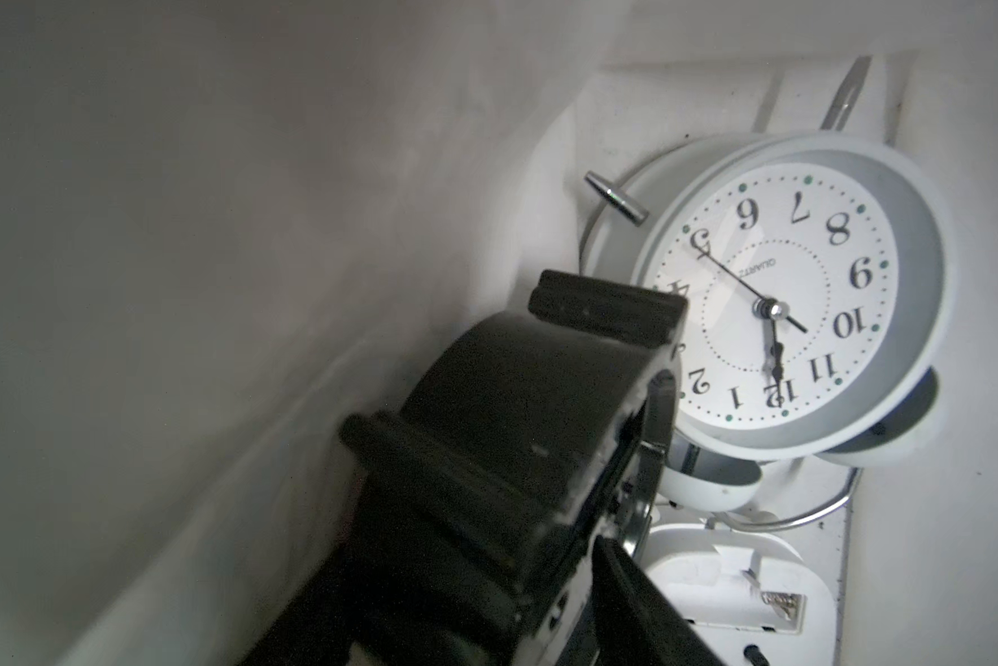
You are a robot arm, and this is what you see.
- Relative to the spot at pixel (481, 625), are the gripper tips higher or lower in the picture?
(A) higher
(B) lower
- A
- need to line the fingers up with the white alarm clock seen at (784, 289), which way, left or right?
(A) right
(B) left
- A
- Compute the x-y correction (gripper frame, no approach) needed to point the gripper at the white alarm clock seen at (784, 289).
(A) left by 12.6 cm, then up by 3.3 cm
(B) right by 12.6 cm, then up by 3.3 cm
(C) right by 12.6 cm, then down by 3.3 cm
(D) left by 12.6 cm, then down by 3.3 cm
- B
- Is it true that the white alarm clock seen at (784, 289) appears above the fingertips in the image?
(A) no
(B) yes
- B
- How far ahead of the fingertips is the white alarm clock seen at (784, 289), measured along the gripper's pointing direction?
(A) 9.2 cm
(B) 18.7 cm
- A
